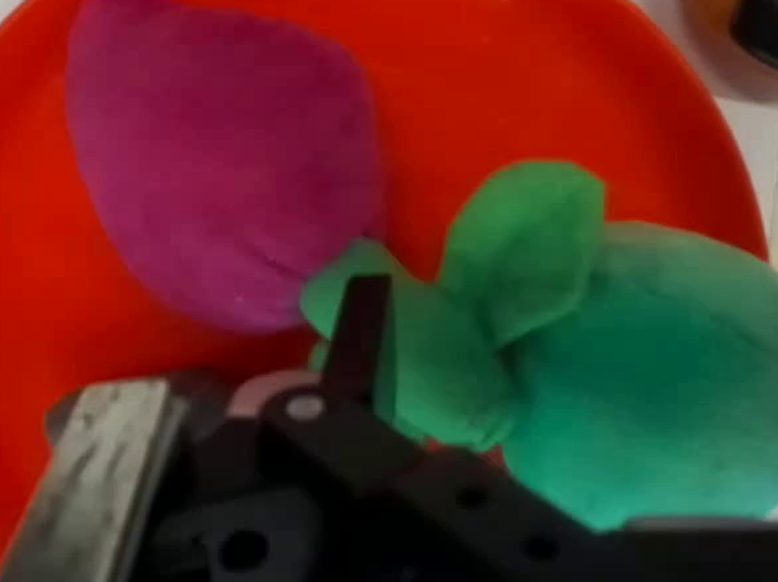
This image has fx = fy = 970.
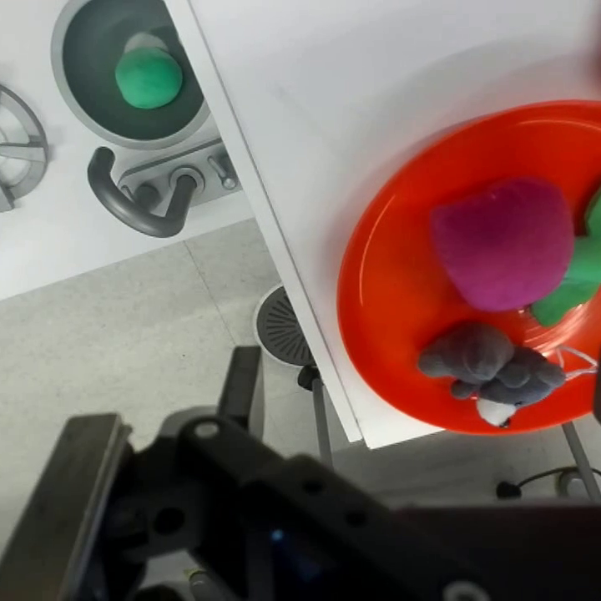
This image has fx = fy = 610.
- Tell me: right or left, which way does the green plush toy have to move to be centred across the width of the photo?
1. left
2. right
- 2
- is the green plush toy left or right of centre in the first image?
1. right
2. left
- 1
